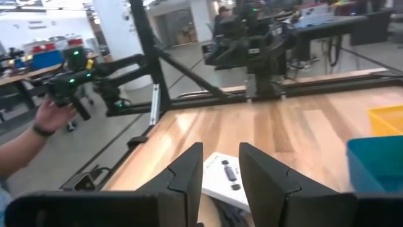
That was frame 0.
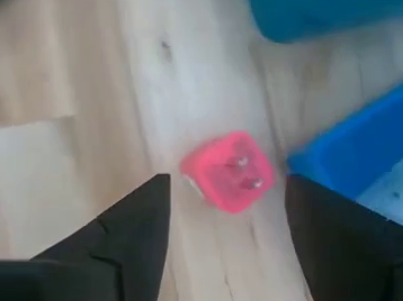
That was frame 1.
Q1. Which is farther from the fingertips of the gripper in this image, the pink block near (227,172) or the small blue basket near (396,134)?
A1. the small blue basket

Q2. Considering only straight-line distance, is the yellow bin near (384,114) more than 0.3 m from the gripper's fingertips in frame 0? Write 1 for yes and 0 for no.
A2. 1

